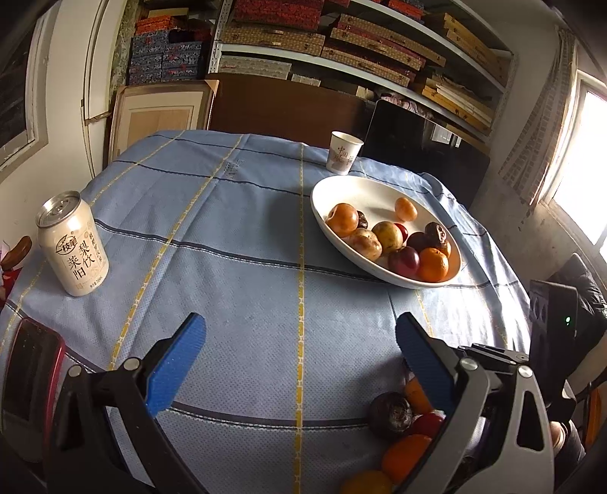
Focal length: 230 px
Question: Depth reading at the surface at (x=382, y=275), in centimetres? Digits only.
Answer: 24.3

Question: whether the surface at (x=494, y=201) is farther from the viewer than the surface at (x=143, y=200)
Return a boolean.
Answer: True

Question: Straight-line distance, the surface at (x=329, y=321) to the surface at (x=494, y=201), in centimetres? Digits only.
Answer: 173.2

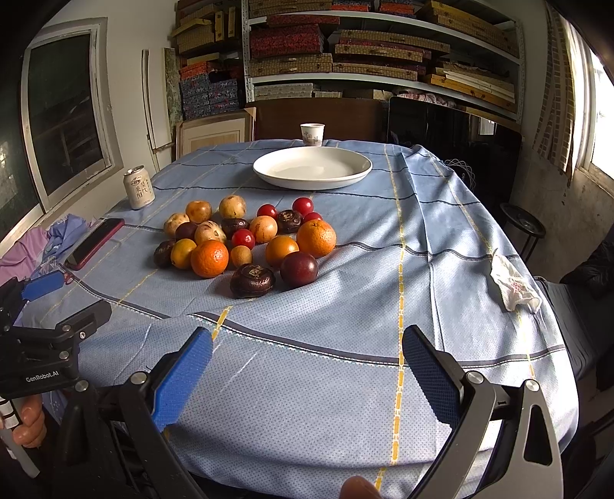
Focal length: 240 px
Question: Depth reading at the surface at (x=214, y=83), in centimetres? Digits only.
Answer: 127.5

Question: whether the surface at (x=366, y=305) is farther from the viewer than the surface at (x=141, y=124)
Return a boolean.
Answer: False

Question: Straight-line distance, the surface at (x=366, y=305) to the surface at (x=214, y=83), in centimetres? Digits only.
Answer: 187.8

